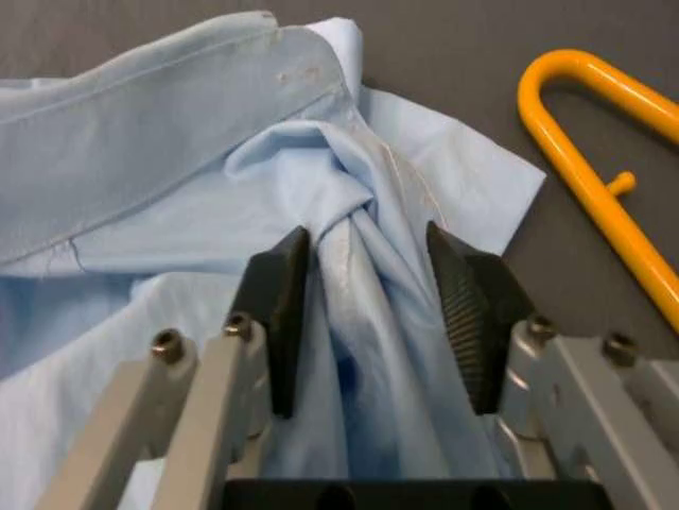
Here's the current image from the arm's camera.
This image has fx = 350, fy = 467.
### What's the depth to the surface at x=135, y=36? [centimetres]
~30.2 centimetres

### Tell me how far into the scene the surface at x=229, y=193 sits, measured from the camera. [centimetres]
~16.4 centimetres

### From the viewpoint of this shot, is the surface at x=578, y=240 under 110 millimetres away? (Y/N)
N

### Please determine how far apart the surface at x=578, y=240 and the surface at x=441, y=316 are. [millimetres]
~87 millimetres

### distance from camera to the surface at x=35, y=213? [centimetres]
~15.4 centimetres

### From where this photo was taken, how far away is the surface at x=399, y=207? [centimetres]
~14.4 centimetres

